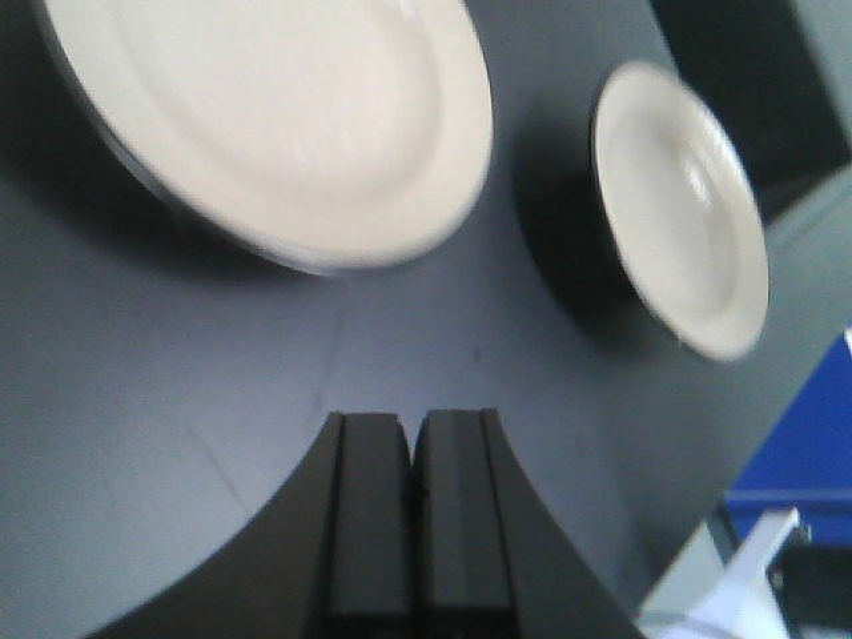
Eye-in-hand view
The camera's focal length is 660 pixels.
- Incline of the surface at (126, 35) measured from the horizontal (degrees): 26°
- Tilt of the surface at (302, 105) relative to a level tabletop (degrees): 3°
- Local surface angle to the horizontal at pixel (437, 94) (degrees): 24°
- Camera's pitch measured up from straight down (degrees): 42°
